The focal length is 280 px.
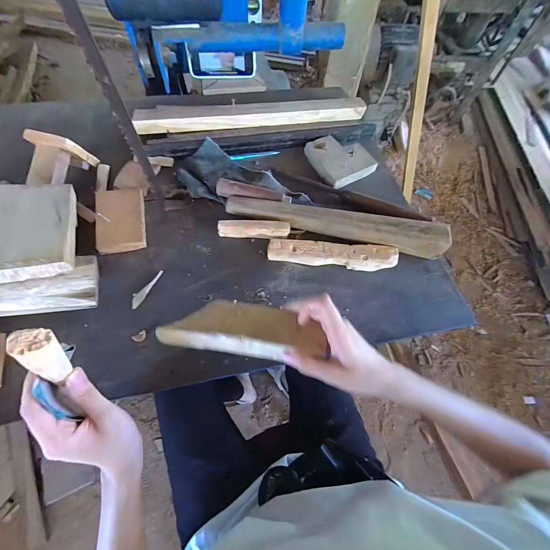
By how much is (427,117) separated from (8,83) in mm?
2501

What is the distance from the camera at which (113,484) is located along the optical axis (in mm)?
286

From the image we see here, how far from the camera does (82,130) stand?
0.59 m

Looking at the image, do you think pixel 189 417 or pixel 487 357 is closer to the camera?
pixel 189 417

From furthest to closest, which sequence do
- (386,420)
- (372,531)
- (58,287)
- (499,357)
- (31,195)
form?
(499,357) → (386,420) → (31,195) → (58,287) → (372,531)

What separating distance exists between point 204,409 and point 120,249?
14.34 inches

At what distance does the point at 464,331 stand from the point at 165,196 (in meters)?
1.37

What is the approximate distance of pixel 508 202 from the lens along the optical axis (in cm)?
157.2

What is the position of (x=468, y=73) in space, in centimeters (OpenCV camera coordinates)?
(116.3, -121.5, 168.0)

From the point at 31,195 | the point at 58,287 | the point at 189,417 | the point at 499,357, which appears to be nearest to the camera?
the point at 58,287

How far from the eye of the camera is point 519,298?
137.5 cm

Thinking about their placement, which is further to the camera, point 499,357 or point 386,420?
point 499,357

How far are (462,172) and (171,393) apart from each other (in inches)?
77.50

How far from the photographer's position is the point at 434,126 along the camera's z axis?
1757mm

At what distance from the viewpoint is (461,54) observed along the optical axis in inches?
59.37

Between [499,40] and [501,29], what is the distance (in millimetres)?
59

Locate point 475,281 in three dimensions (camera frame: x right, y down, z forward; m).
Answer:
(0.988, 0.034, 1.375)

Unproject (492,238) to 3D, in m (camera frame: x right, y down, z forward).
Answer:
(1.198, -0.203, 1.534)

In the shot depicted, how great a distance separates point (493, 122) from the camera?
5.729 ft

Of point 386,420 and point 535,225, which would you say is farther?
point 535,225

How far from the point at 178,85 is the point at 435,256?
85.6cm

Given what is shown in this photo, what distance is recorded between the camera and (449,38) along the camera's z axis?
1.53 m

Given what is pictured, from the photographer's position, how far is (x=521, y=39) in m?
1.50
